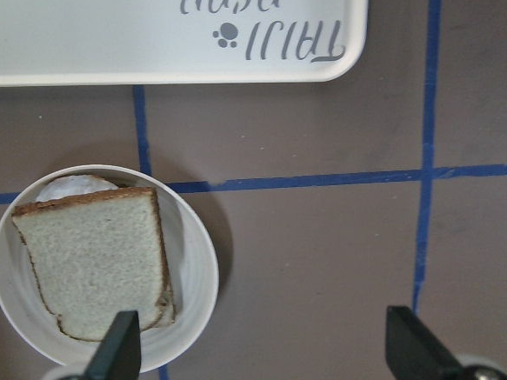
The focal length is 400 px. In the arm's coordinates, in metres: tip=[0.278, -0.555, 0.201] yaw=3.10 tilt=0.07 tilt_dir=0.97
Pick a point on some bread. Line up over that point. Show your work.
Bread: pixel (96, 249)
Spot straight below the gripper: (253, 201)
Offset right in the image ≈ -0.129 m
Offset up in the image ≈ -0.029 m
Image right, in the arm's axes = (cos(yaw), sin(yaw)) = (cos(3.10), sin(3.10)) = (-0.999, 0.042)
Image up, in the arm's axes = (-sin(yaw), cos(yaw)) = (-0.042, -0.999)
Move = offset right × image right + offset up × image up = -0.129 × (-0.999, 0.042) + (-0.029) × (-0.042, -0.999) = (0.130, 0.024) m
Target = tip + move = (0.278, -0.555) + (0.130, 0.024) = (0.408, -0.531) m
Length of the move = √(0.130² + 0.024²) = 0.132 m
Lined up before moving (within 0.02 m)? 0.132 ≥ 0.02, so no
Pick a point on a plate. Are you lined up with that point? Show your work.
Plate: pixel (189, 247)
Spot straight below the gripper: (253, 201)
Offset right in the image ≈ -0.058 m
Offset up in the image ≈ -0.041 m
Image right, in the arm's axes = (cos(yaw), sin(yaw)) = (cos(3.10), sin(3.10)) = (-0.999, 0.042)
Image up, in the arm's axes = (-sin(yaw), cos(yaw)) = (-0.042, -0.999)
Move = offset right × image right + offset up × image up = -0.058 × (-0.999, 0.042) + (-0.041) × (-0.042, -0.999) = (0.060, 0.039) m
Target = tip + move = (0.278, -0.555) + (0.060, 0.039) = (0.338, -0.516) m
Length of the move = √(0.060² + 0.039²) = 0.072 m
Lined up (within 0.02 m)? 0.072 ≥ 0.02, so no
